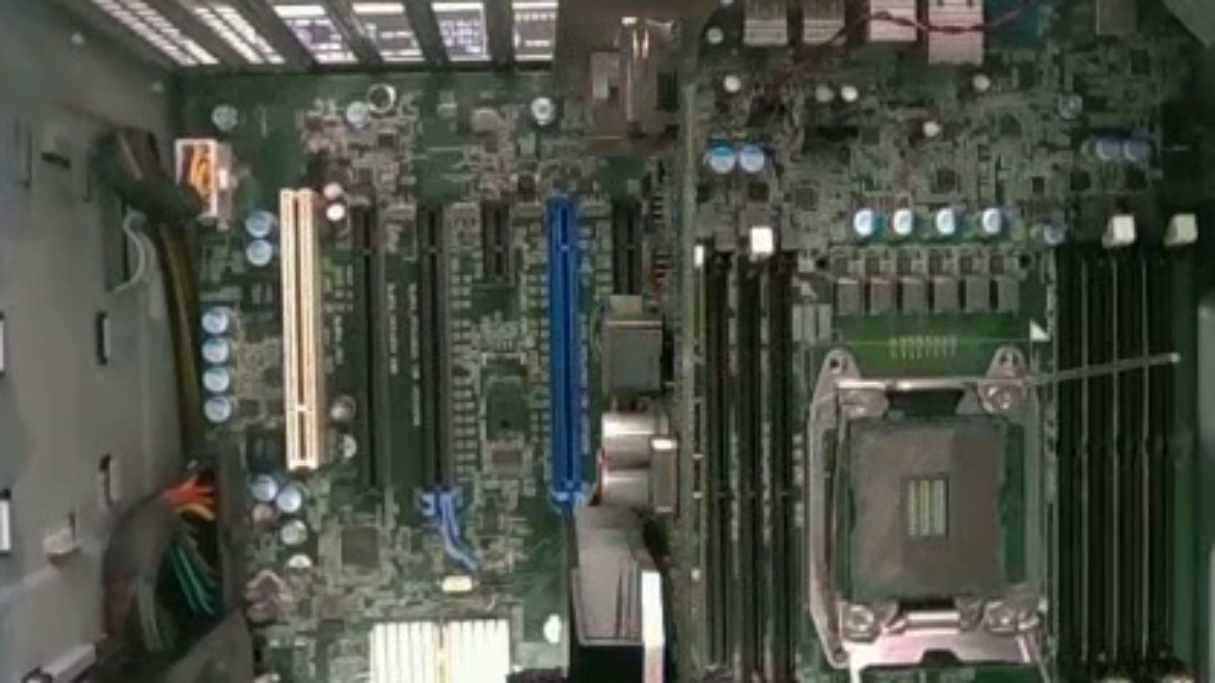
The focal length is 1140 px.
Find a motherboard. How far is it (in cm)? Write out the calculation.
Location: (883, 305)
Edges: (208, 428), (1186, 422)
Size in the image = √((1186 − 208)² + (428 − 422)²) = 978 px
True size ≈ 31.7 cm
Distance = focal length × true size ÷ size in the image = 1140 × 31.7 ÷ 978 = 37.0 cm
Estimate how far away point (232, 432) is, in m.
0.362
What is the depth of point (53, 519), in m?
0.271
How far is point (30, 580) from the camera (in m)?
0.257
